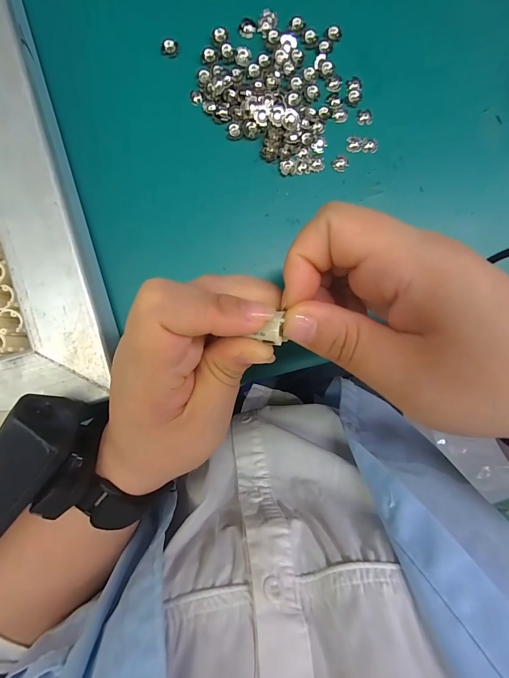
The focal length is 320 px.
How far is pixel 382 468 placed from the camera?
204 millimetres

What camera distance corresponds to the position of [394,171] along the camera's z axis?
206 millimetres

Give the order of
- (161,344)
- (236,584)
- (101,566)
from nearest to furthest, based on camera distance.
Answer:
(161,344), (236,584), (101,566)

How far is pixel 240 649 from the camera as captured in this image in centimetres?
14.1

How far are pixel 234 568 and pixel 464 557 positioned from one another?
0.115m

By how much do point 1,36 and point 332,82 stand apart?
0.185 m

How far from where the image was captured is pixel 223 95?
197 millimetres

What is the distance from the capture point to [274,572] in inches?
6.50

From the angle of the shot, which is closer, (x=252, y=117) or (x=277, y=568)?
(x=277, y=568)

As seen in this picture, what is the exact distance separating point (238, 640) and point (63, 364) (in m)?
0.156

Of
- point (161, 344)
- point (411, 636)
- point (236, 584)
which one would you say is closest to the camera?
point (161, 344)

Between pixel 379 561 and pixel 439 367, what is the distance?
0.124m

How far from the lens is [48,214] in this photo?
16.7 centimetres

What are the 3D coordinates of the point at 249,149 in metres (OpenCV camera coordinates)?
(-0.003, -0.120, 0.202)

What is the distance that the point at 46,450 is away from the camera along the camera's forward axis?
135mm

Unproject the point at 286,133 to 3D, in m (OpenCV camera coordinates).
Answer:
(0.020, -0.127, 0.196)

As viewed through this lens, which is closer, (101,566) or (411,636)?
(411,636)

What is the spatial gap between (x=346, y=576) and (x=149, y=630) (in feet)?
0.313

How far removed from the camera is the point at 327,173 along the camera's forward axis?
8.03 inches

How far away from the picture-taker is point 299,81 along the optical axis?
198 mm

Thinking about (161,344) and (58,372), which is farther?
(58,372)

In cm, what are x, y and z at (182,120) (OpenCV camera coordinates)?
(-4.6, -13.9, 20.2)

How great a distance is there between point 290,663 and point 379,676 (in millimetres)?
38
